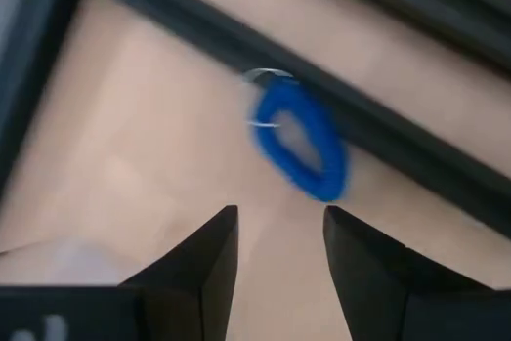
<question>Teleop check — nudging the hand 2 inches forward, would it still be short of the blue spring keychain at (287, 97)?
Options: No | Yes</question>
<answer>No</answer>
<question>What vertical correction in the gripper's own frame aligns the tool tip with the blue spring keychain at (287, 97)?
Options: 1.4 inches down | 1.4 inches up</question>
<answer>1.4 inches up</answer>
